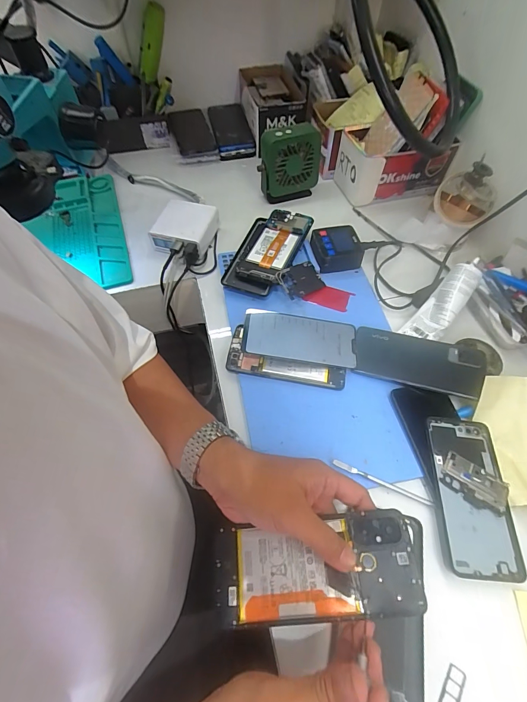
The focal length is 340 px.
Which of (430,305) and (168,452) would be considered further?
(430,305)

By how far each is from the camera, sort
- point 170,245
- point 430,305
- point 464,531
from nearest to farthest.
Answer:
point 464,531 → point 430,305 → point 170,245

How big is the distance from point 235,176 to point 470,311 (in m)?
0.516

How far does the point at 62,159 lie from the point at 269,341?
38.2 centimetres

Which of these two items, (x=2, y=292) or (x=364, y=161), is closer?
(x=2, y=292)

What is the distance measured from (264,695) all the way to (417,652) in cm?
16.3

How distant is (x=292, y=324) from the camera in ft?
1.458

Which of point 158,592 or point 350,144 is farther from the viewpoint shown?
point 350,144

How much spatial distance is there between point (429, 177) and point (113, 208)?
570mm

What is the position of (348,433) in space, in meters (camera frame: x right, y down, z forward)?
(0.099, 0.097, 0.391)

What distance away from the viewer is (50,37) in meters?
0.619

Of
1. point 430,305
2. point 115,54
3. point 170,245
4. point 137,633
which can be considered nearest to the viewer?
point 137,633

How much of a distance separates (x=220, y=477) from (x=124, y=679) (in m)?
0.193

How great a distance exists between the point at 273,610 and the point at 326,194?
62.2 centimetres

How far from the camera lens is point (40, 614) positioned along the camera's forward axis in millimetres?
200

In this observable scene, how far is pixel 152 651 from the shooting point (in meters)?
0.329

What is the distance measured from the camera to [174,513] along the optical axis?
34.5 cm

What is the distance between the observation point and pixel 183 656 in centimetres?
41.5

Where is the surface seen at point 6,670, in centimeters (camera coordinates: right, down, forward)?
(-14.2, 17.7, 18.5)

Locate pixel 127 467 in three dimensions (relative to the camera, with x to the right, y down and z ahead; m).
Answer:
(-0.111, 0.095, 0.272)

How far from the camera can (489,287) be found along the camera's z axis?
1.537 ft

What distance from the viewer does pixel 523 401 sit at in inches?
15.87

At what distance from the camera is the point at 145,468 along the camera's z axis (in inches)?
11.74
